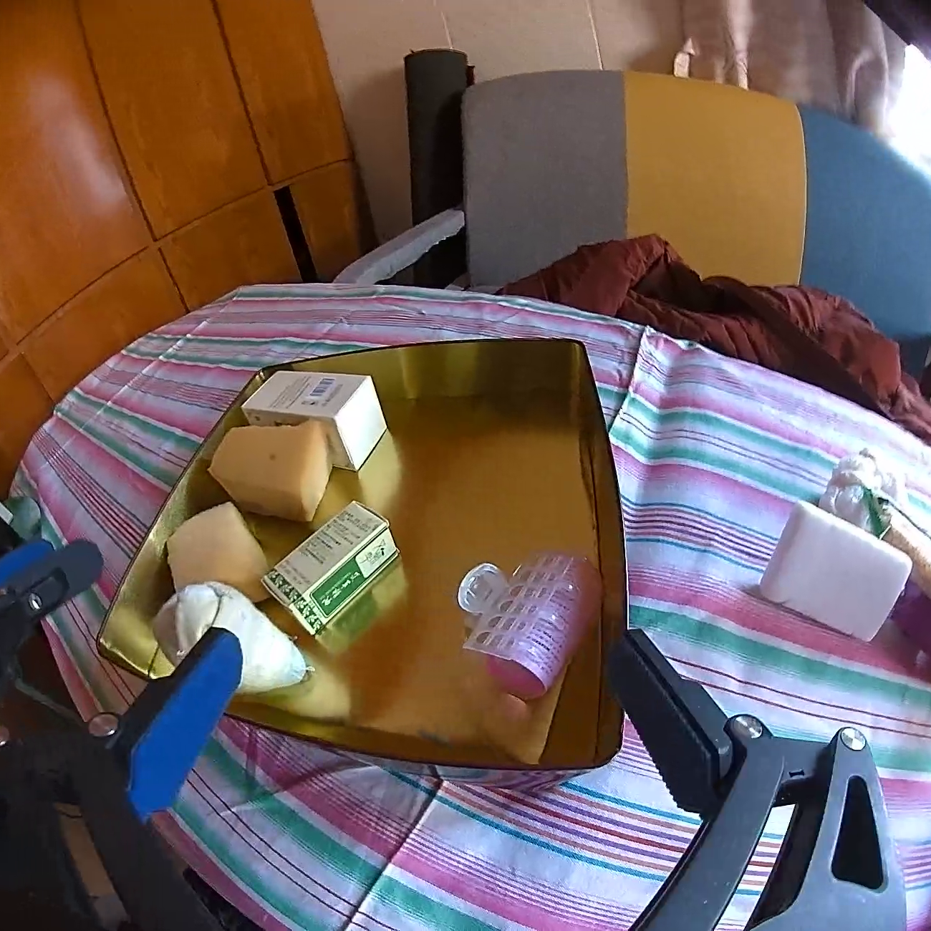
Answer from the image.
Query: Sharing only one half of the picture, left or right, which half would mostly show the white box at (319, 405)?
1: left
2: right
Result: 1: left
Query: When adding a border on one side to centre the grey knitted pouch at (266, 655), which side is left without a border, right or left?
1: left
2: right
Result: 2: right
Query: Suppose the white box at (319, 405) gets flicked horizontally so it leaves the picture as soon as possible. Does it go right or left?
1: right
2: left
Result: 2: left
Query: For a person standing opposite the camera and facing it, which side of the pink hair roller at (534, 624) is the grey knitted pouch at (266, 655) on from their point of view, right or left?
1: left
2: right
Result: 2: right
